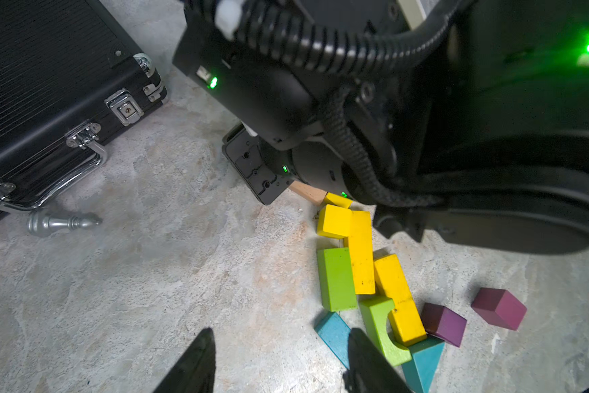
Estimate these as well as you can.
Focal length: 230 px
A puck slides from the blue block near <419, 370> horizontally toward the right border of the image. Will it go over the image's central vertical line?
(A) yes
(B) no

(B) no

If the left and right halves of the photo were swapped, would the blue block near <419, 370> end up in the left half?
(A) yes
(B) no

(A) yes

